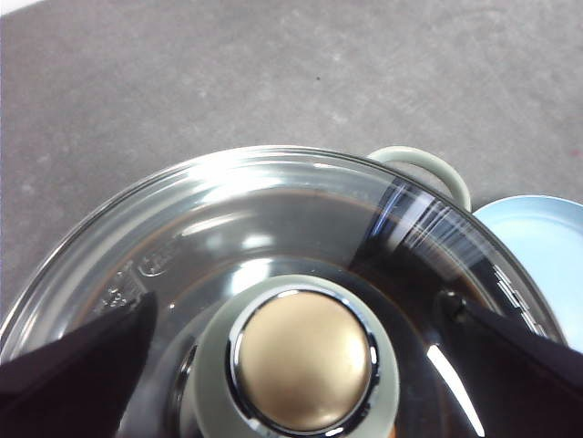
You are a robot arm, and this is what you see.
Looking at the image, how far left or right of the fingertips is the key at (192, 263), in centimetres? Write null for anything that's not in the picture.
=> null
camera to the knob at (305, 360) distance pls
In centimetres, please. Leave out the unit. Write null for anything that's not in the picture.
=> 12.3
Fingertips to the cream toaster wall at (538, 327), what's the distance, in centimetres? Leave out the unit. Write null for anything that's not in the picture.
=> null
